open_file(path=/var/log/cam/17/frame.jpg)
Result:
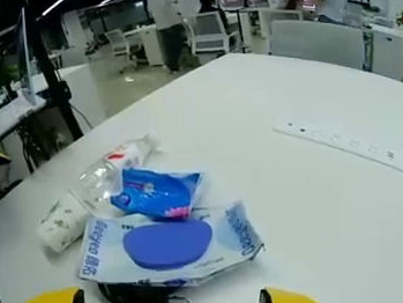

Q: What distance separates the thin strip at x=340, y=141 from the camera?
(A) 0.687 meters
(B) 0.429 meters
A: B
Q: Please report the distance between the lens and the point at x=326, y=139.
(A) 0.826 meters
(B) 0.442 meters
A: B
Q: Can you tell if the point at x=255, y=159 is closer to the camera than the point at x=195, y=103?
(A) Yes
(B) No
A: A
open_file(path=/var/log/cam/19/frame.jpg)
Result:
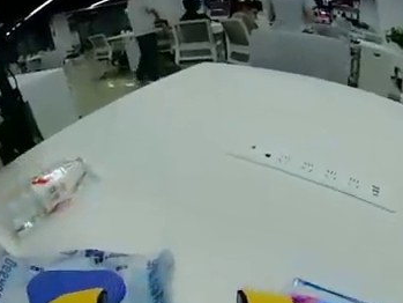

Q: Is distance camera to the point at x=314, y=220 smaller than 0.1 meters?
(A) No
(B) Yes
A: A
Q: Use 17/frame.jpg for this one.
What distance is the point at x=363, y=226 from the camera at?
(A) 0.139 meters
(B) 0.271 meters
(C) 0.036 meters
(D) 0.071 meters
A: B
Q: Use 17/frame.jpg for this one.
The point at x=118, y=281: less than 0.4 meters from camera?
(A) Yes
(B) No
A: A
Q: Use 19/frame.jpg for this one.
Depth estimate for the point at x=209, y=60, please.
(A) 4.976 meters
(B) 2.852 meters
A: B
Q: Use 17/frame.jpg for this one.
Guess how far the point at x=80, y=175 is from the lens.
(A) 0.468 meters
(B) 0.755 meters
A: A
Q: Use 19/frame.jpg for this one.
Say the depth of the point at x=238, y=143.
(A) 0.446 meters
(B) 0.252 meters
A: A
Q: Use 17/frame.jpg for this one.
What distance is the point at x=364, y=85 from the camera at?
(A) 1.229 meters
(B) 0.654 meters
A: B
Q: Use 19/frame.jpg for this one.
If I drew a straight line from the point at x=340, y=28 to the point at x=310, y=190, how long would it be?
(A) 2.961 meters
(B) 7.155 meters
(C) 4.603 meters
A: A
